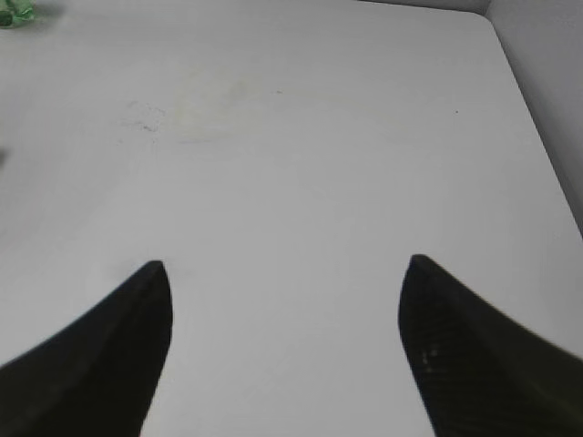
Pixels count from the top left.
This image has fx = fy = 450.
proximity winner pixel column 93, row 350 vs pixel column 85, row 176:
pixel column 93, row 350
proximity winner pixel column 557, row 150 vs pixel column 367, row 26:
pixel column 557, row 150
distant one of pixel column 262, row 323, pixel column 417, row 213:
pixel column 417, row 213
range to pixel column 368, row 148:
18in
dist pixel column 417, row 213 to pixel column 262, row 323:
7in
